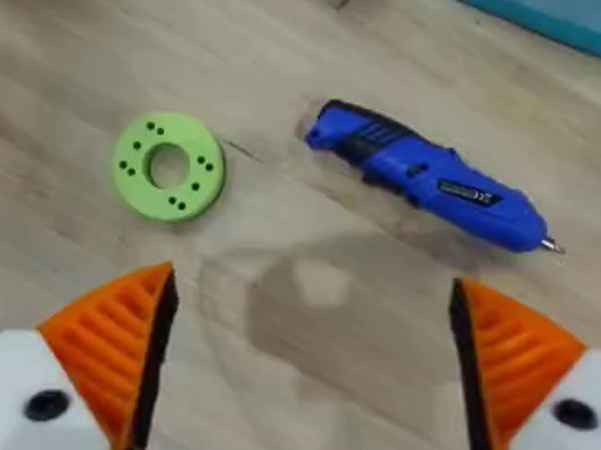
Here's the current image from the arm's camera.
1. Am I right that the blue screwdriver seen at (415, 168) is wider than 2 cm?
yes
